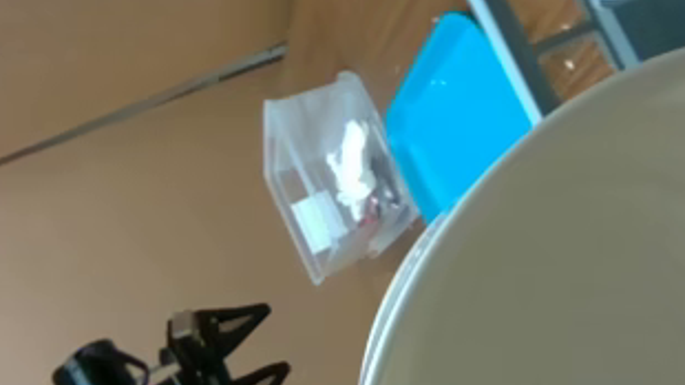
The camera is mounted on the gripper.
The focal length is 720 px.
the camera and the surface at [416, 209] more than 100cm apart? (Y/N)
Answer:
N
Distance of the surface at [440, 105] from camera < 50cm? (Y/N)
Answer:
N
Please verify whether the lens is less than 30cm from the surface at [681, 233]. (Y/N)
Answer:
Y
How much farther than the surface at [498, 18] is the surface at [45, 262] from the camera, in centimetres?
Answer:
91.2
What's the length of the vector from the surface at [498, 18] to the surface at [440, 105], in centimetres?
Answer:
35.2
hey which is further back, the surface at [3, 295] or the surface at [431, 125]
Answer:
surface at [3, 295]
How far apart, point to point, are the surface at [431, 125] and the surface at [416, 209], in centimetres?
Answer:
16.7
